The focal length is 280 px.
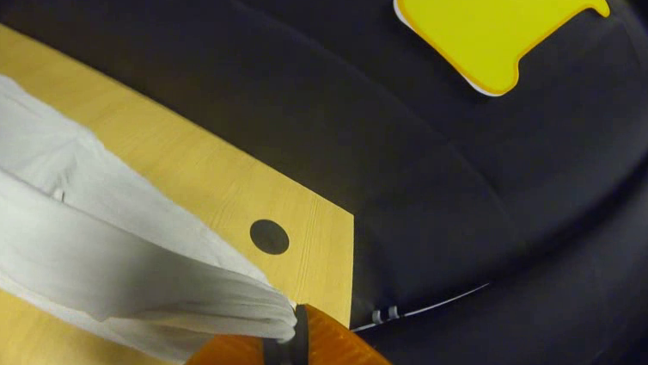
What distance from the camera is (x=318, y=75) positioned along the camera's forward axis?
1.285ft

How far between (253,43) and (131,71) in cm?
25.6

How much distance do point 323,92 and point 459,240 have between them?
1.556 feet

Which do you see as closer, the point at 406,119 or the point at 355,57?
the point at 355,57

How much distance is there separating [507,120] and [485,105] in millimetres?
67

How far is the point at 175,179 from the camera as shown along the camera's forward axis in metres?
0.354

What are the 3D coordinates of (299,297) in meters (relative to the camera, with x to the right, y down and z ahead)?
(-0.028, 0.171, 0.333)

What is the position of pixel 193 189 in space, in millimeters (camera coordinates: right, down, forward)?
(-185, 12, 362)

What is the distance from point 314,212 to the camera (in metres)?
0.508

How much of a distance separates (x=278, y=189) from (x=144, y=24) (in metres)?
0.420

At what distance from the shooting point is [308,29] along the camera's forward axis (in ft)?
1.107

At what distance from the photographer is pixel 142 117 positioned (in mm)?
399

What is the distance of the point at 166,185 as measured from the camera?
1.100 ft

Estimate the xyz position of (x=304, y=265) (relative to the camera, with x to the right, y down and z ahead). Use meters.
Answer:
(-0.026, 0.138, 0.386)

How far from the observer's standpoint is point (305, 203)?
513mm

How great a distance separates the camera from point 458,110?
1.351ft

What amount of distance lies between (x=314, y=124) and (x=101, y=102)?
39.4 centimetres

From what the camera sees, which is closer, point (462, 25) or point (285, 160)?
point (462, 25)

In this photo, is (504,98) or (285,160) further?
(285,160)

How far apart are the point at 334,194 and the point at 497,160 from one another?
0.355 meters

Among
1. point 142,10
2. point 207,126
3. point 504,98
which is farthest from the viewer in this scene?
point 207,126

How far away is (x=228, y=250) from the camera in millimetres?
303

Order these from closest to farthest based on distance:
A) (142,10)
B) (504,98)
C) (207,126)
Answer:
1. (142,10)
2. (504,98)
3. (207,126)
